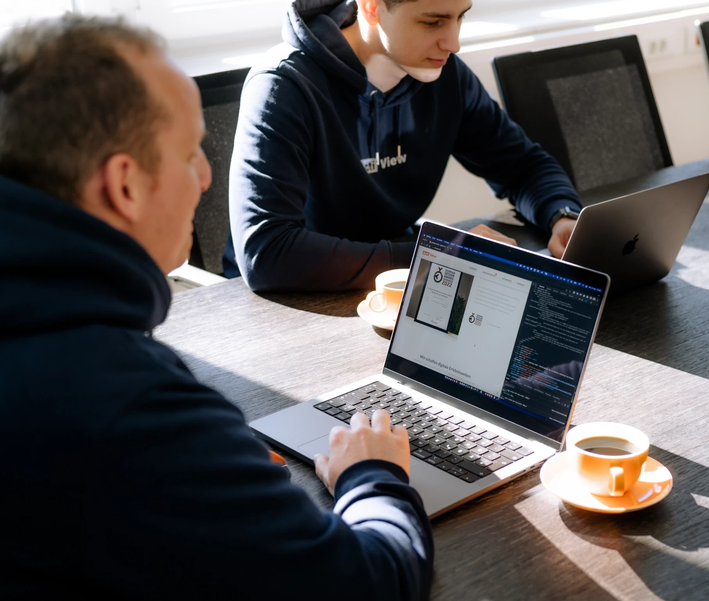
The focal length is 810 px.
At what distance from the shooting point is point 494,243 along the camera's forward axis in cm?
99

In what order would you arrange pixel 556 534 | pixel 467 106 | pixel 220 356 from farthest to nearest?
1. pixel 467 106
2. pixel 220 356
3. pixel 556 534

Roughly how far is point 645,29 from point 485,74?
31.6 inches

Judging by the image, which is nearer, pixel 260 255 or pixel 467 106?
pixel 260 255

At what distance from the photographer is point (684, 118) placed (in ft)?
11.9

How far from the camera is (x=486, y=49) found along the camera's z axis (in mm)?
2746

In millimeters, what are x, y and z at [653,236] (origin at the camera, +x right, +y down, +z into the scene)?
(476, -102, 1294)

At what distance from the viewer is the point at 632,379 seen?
1.08 metres

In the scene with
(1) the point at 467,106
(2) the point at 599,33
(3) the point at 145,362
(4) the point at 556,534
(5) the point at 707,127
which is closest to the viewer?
(3) the point at 145,362

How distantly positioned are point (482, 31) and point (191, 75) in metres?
1.23

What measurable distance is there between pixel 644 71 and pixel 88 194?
6.80 feet

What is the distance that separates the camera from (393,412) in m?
1.01

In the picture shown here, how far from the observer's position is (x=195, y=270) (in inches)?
66.7

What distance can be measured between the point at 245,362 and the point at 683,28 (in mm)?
2877

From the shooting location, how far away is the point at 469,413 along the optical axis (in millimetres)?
995

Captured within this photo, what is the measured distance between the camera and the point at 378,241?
1909 mm

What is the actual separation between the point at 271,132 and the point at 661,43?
2.35m

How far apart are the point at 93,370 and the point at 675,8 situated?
137 inches

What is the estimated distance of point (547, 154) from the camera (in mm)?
1938

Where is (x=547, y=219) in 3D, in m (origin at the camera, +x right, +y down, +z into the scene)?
(0.40, -0.17, 1.68)

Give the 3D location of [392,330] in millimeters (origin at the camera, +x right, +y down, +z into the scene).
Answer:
(55, 43, 1171)

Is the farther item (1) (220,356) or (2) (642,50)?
(2) (642,50)
